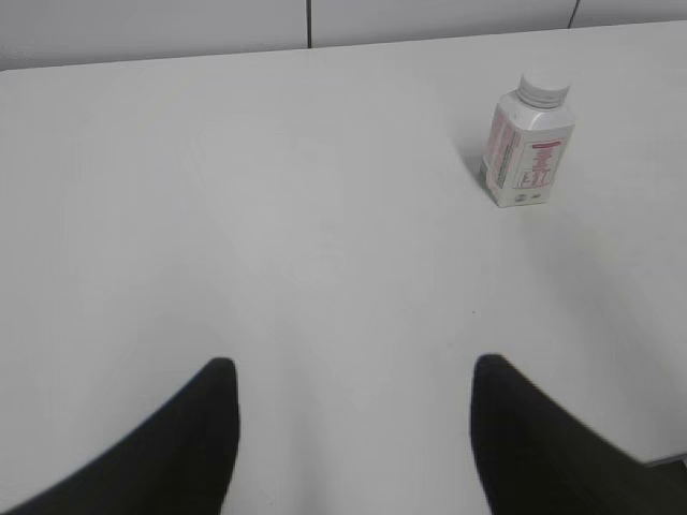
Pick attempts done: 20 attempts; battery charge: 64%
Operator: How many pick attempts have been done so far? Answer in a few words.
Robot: 20 attempts
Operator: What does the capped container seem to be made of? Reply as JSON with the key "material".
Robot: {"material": "plastic"}
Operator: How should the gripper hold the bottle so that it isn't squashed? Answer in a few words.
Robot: Gently, by its sides
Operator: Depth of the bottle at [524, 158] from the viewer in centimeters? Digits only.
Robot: 43.5
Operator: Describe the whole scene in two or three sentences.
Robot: A small white bottle with pinkish-red markings stands near the upper right of a plain white surface. The rest of the surface is mostly bare. Two dark gripper fingers reach in from the bottom of the view.
